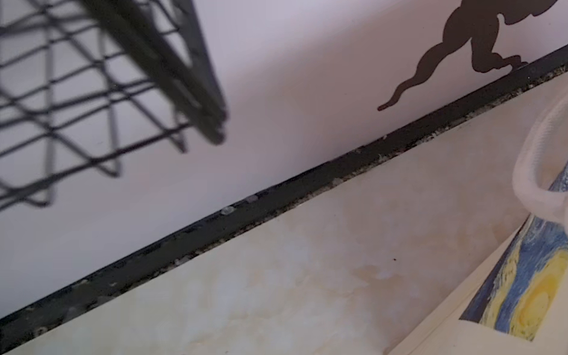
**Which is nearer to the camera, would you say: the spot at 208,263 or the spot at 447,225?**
the spot at 447,225

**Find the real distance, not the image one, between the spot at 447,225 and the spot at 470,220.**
about 2 cm

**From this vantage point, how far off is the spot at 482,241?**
about 36 cm

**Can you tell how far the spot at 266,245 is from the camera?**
about 42 cm

